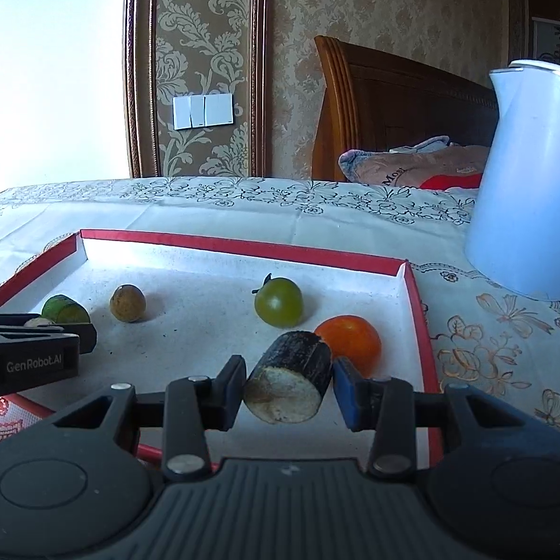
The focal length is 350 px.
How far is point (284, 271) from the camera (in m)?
0.290
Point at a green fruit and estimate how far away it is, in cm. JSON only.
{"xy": [280, 307], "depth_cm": 23.3}
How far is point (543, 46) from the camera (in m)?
2.119
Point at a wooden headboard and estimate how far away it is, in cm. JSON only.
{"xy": [382, 100], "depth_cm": 115.5}
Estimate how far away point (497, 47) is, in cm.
176.4
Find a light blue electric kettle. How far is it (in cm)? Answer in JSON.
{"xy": [537, 219], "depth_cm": 27.3}
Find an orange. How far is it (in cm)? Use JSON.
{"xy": [350, 337], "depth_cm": 19.7}
